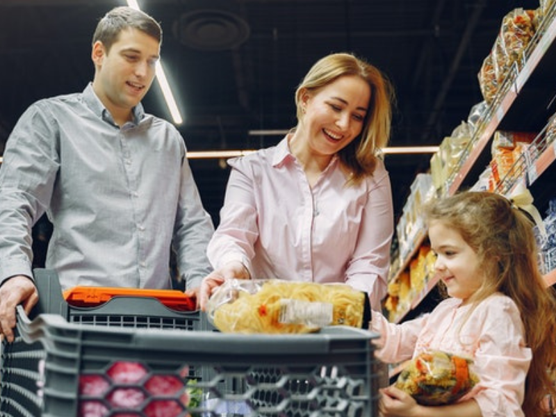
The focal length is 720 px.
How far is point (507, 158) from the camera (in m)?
3.15
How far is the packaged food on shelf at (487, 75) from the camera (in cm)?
347.3
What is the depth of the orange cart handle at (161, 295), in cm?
141.8
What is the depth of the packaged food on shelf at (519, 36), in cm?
305.7
